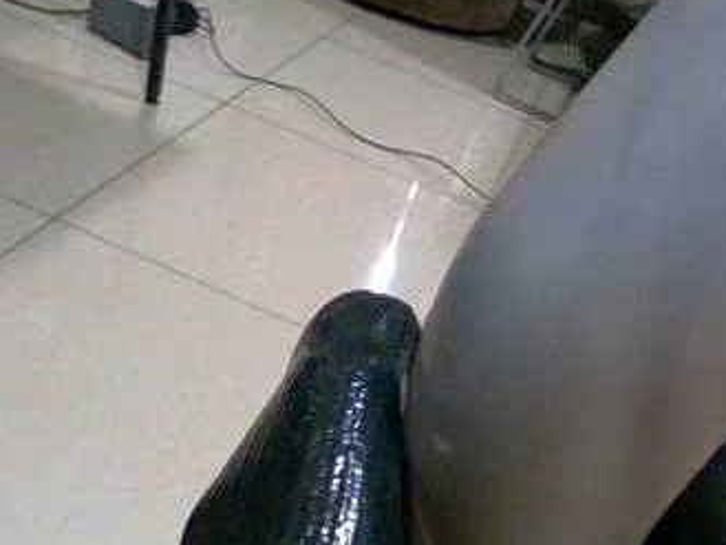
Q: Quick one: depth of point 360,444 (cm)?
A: Depth: 6.3 centimetres.
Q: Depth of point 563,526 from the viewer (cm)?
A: It's roughly 6.2 centimetres from the lens.
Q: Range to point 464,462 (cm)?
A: Roughly 6.4 centimetres from the viewpoint.
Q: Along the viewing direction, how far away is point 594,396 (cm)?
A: Roughly 5.8 centimetres from the viewpoint.
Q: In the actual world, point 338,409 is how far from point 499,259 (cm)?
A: Estimated: 1.6 centimetres.
